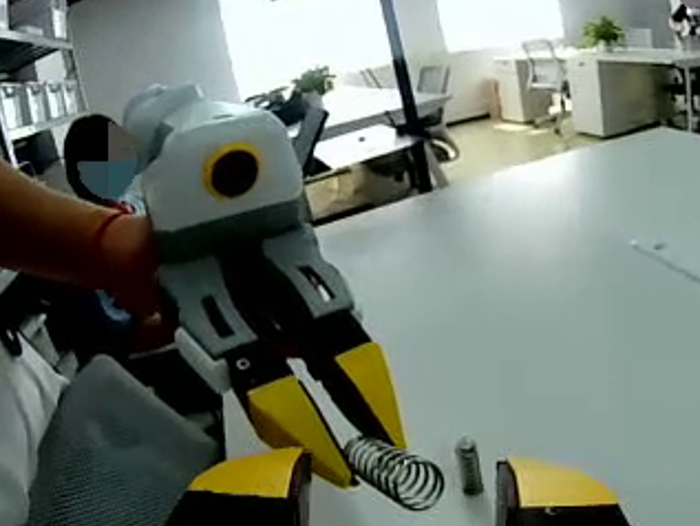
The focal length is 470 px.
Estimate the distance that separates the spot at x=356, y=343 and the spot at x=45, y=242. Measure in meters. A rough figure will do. 0.24 m
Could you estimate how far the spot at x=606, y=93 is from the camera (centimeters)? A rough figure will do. 336 cm
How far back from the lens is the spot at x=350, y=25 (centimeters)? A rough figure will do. 398 cm
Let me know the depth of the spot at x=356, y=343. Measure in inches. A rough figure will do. 8 in
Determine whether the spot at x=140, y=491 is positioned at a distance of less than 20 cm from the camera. no
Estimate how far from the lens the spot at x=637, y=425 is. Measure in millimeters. 322 mm
